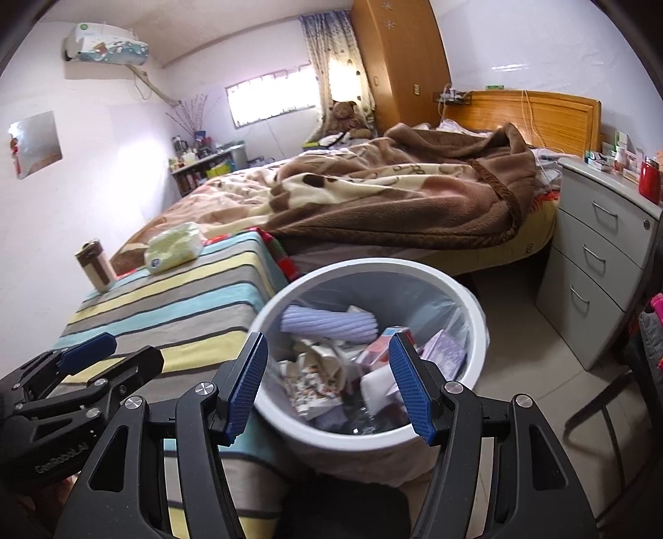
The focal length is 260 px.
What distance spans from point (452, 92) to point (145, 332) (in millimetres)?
2052

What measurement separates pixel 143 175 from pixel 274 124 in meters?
1.456

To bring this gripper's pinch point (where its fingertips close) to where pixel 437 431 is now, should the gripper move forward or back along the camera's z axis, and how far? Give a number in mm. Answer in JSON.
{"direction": "back", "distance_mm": 68}

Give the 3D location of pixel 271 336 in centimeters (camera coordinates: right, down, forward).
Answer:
(-6.1, 7.0, 28.1)

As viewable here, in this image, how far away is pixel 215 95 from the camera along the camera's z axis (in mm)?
2086

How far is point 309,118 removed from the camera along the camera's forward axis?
2.341 meters

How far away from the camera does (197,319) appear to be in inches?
12.41

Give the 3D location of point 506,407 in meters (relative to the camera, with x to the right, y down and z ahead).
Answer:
(0.064, 0.047, 0.064)

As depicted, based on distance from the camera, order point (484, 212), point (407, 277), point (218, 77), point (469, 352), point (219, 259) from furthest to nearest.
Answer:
1. point (218, 77)
2. point (484, 212)
3. point (219, 259)
4. point (407, 277)
5. point (469, 352)

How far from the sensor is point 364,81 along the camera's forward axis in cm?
201.2

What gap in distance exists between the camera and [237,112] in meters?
2.242

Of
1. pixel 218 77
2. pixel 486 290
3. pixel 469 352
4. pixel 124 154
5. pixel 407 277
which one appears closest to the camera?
pixel 469 352

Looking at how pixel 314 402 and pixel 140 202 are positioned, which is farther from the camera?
pixel 140 202

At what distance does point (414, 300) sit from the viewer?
0.996ft

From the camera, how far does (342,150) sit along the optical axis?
1.001 metres

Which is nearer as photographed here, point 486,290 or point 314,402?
point 314,402

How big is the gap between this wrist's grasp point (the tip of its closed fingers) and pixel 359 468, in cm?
13.1

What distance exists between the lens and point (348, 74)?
1.998 m

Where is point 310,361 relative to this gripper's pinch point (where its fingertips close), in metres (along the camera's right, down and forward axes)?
(-0.018, 0.062, 0.147)

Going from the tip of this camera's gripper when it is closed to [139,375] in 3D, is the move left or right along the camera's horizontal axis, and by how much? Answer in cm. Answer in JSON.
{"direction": "left", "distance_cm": 9.7}

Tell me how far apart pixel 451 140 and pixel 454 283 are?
2.905 feet

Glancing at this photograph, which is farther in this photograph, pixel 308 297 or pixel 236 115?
pixel 236 115

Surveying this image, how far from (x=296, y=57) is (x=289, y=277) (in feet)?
8.728

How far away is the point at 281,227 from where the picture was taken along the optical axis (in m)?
0.658

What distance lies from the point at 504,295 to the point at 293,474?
39.18 inches

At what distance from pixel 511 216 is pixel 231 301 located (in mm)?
666

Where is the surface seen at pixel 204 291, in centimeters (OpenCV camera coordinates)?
(-19.1, 2.6, 37.1)
